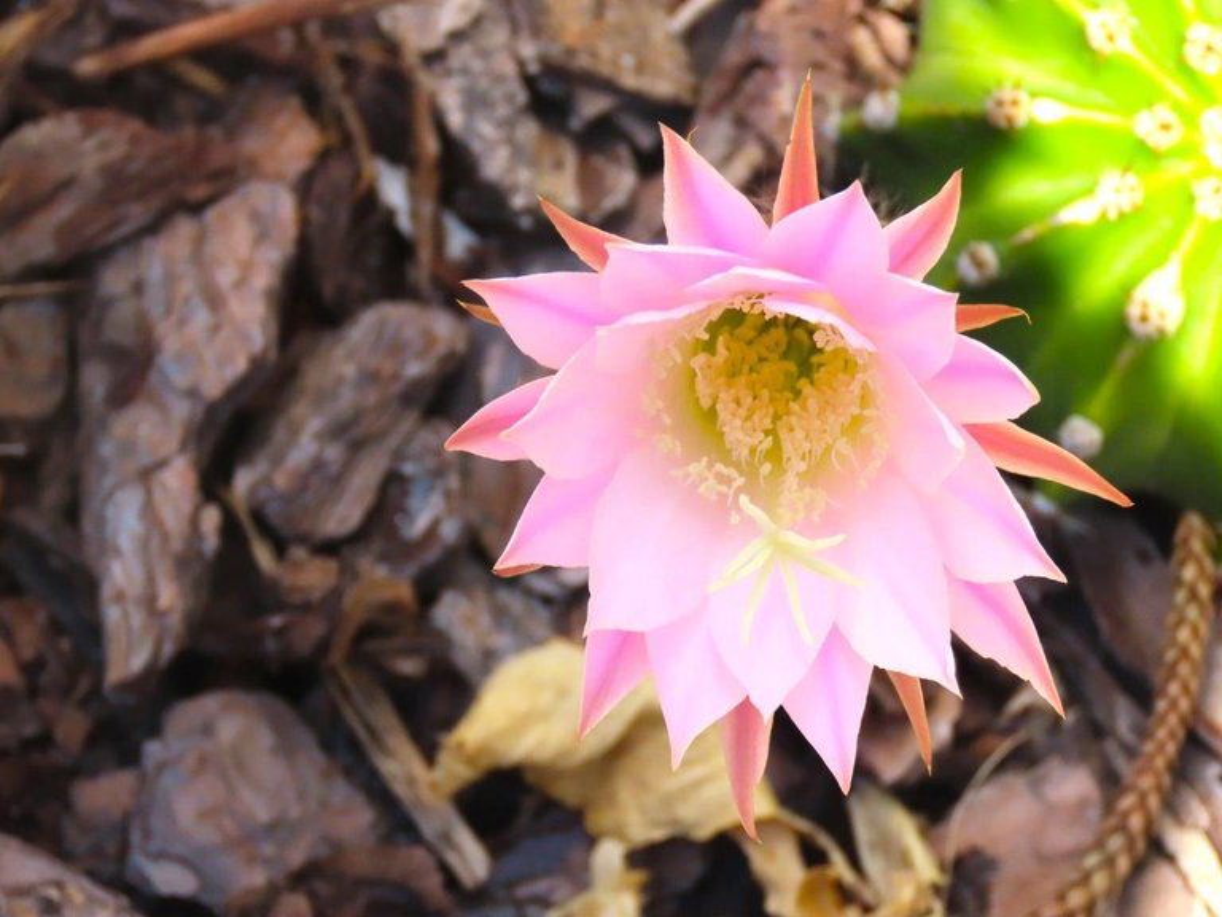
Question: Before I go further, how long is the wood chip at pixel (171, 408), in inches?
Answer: 3.2 in or so.

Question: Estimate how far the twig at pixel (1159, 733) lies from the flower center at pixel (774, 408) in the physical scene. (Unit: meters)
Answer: ~0.088 m

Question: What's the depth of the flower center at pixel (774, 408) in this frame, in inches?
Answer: I'd estimate 9.8 in.

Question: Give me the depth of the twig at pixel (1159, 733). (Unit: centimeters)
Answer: 28.9 cm.

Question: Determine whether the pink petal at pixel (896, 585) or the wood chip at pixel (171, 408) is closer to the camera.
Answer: The pink petal is the nearer one.

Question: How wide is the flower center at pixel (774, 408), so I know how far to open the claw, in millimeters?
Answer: Something like 30 mm.

